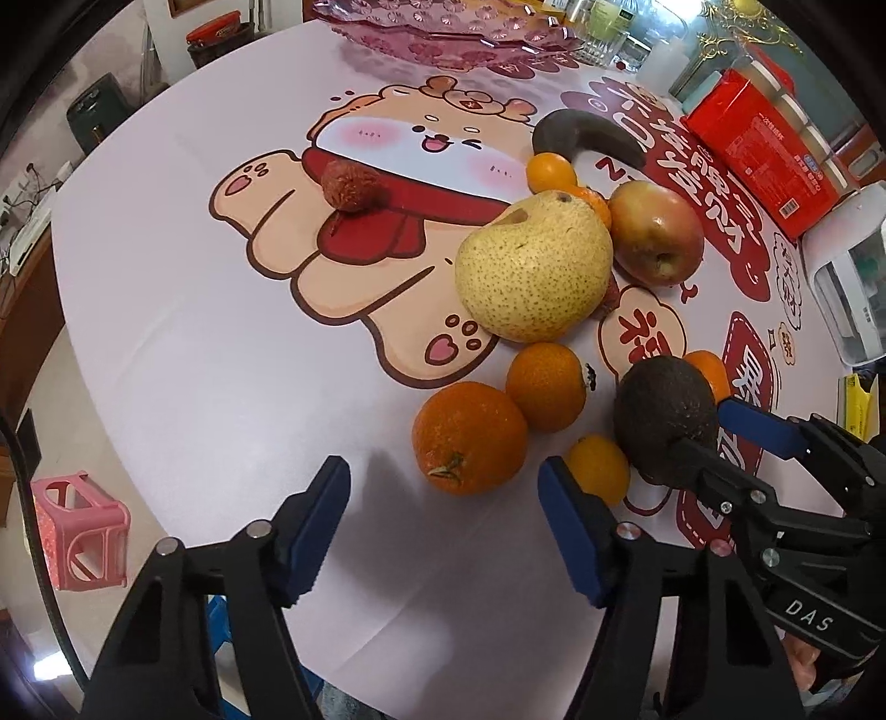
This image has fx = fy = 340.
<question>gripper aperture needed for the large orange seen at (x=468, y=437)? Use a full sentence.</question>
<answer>To fit around the large orange seen at (x=468, y=437), the fingers should spread 44 mm.</answer>
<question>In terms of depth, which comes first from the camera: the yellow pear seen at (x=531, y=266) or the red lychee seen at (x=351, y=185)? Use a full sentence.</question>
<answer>Between the yellow pear seen at (x=531, y=266) and the red lychee seen at (x=351, y=185), the one that comes first in depth is the yellow pear.</answer>
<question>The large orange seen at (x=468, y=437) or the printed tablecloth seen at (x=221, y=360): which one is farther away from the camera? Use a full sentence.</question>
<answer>As for the large orange seen at (x=468, y=437) and the printed tablecloth seen at (x=221, y=360), the farther away is the printed tablecloth.</answer>
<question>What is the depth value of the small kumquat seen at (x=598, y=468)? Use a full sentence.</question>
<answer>Along the camera's viewing axis, the small kumquat seen at (x=598, y=468) is 135 mm out.</answer>
